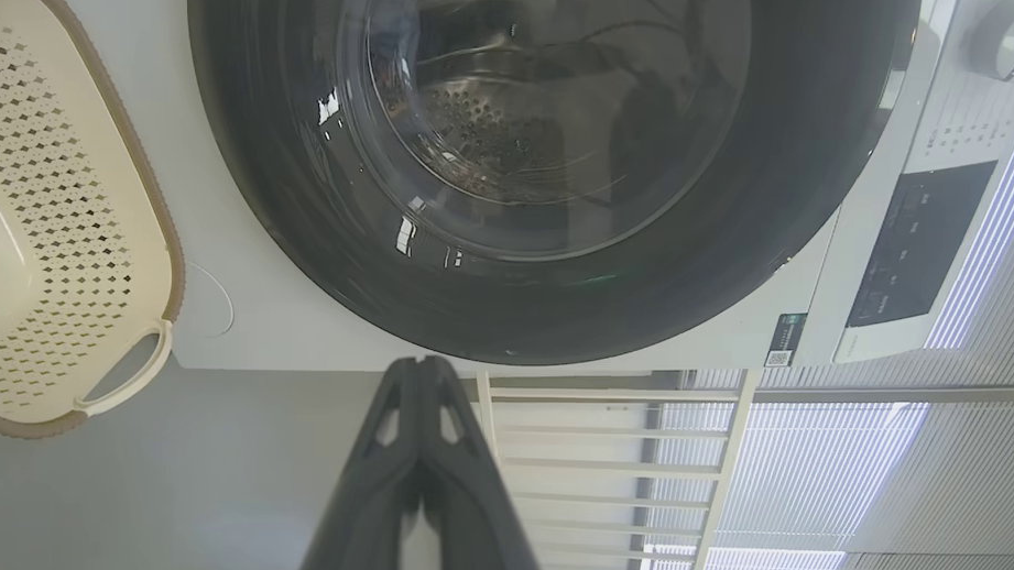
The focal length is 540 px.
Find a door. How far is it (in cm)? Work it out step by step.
Pixel: (259, 113)
Edges: (211, 129), (876, 129)
Size in pixels = 876 - 211 = 665 px
True size ≈ 45.7 cm
Distance from the camera = focal length × true size / size in pixels = 540 × 45.7 / 665 = 37.1 cm
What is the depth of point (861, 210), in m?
0.411
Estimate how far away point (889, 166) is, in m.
0.390
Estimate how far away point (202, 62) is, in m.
0.381
